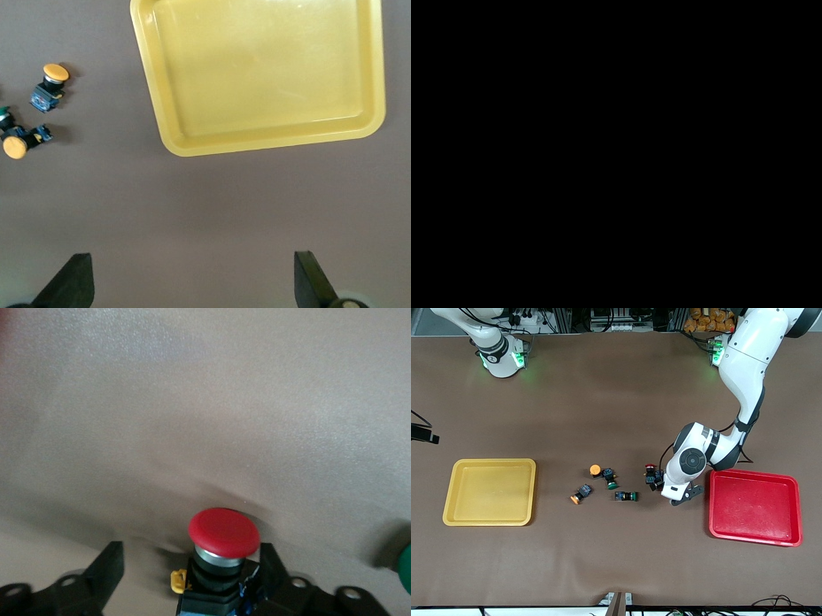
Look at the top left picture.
<question>Tell me whether the jaws would still fall short of the yellow tray near (171,124) once pushed 21 cm along their axis.</question>
<answer>yes</answer>
<question>What move in the plane at right angles to the fingers makes the tool tip face the yellow tray near (171,124) head-on? Answer in centimeters.</question>
<answer>5.8 left; 2.9 up</answer>
